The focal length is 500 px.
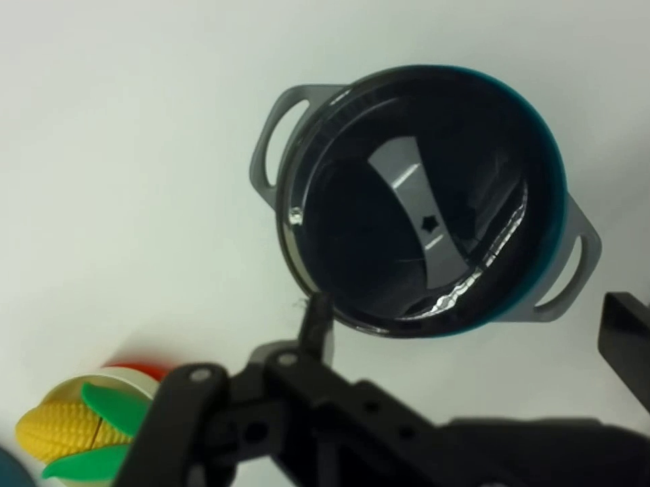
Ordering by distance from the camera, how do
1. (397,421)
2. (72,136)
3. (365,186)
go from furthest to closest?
(72,136), (365,186), (397,421)

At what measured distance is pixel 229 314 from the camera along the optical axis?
0.311 m

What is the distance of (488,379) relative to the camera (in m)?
0.308

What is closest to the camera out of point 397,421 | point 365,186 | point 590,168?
point 397,421

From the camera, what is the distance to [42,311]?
32.0 cm

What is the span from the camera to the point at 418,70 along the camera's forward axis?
18.5cm

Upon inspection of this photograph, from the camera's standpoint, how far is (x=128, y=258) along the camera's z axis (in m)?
0.306

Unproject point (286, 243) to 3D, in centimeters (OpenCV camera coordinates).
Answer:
(-1.5, 0.0, 20.1)

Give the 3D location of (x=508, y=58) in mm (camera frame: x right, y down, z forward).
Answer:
(98, -100, 259)

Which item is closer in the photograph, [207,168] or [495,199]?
[495,199]

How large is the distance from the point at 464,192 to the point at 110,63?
206mm

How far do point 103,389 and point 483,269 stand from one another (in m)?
0.215

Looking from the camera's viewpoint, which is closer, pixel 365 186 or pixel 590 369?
pixel 365 186

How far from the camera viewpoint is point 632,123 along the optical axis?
0.261m

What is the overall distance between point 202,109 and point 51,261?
131mm

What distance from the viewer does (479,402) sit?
0.313 metres

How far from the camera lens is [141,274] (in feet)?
1.013

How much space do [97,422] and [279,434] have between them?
0.199 meters

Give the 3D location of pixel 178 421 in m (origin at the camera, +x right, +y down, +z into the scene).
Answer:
(-0.027, 0.034, 0.097)

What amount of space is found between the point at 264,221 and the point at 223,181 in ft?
0.106

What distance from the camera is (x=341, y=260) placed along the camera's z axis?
0.652 ft

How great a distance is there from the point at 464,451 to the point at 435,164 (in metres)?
0.129
